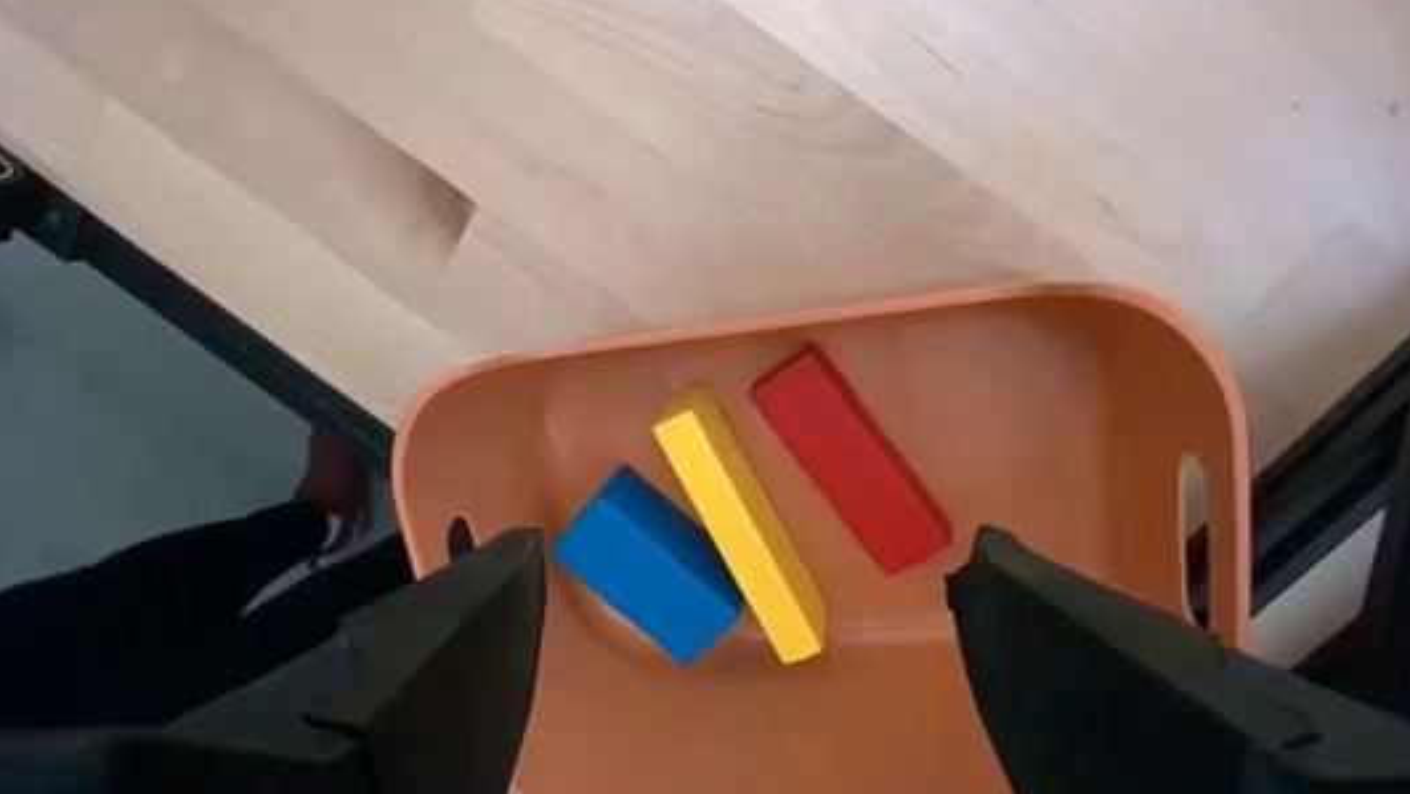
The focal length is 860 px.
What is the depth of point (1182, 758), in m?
0.066
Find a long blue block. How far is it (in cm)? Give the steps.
Location: (633, 548)
Opposite edges: (587, 508), (729, 628)
Size in the image = √((729 − 587)² + (628 − 508)²) = 186 px
Actual size ≈ 6.0 cm
Depth = focal length × actual size ÷ size in the image = 860 × 6.0 ÷ 186 = 27.7 cm
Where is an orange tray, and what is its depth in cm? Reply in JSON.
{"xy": [1047, 391], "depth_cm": 26.3}
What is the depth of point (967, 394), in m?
0.268
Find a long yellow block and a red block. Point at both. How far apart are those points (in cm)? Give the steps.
Long yellow block: pixel (691, 431), depth ≈ 26.5 cm
Red block: pixel (816, 415), depth ≈ 26.6 cm
Offset across the image ≈ 3.9 cm
Depth offset = 26.6 − 26.5 = 0.1 cm
Total distance = √(offset across the image² + depth offset²) = √(3.9² + 0.1²) = 3.9 cm
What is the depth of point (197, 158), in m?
0.304
